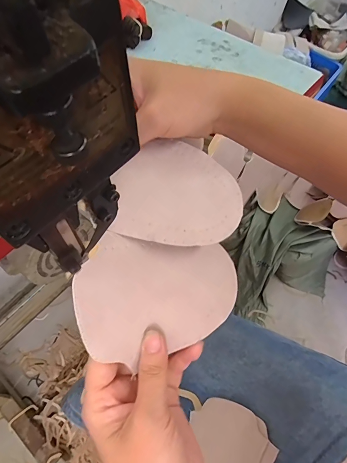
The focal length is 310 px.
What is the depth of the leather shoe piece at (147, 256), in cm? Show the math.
Opposite edges: (136, 155), (136, 373)
Actual span ≈ 15.3 cm
Span in the image = 373 - 155 = 218 px
Depth = focal length × actual span / span in the image = 310 × 15.3 / 218 = 21.8 cm
